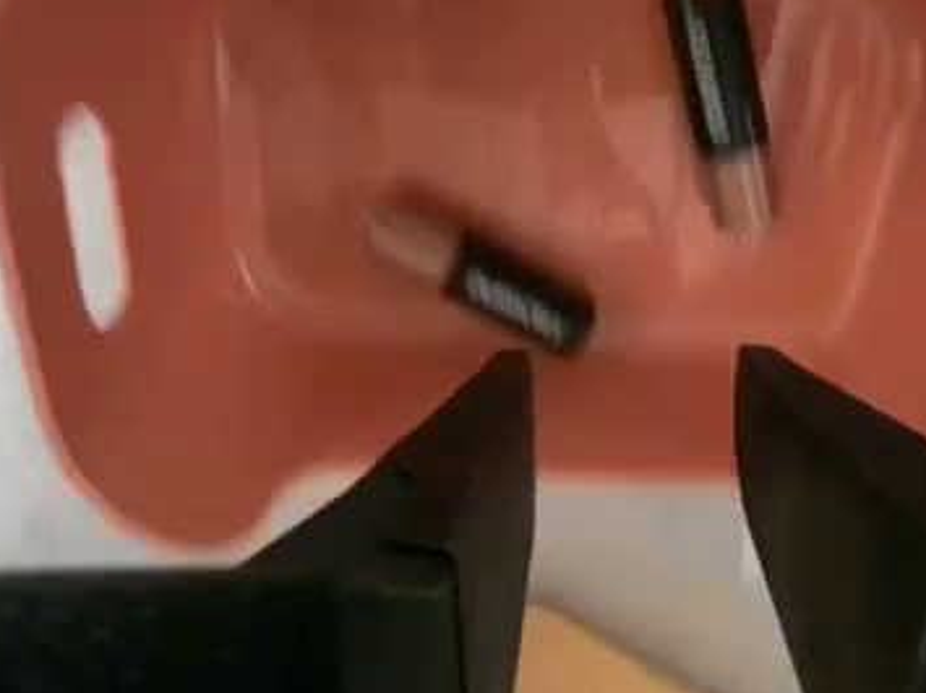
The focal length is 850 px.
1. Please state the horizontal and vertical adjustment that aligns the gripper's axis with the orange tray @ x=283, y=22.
left: 58 millimetres; up: 42 millimetres
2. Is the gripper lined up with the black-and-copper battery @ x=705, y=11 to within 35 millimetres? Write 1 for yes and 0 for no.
0
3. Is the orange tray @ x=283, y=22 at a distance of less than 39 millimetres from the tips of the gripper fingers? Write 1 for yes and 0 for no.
0
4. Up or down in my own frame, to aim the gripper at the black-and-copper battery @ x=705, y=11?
up
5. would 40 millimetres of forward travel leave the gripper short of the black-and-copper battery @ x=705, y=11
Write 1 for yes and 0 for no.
1
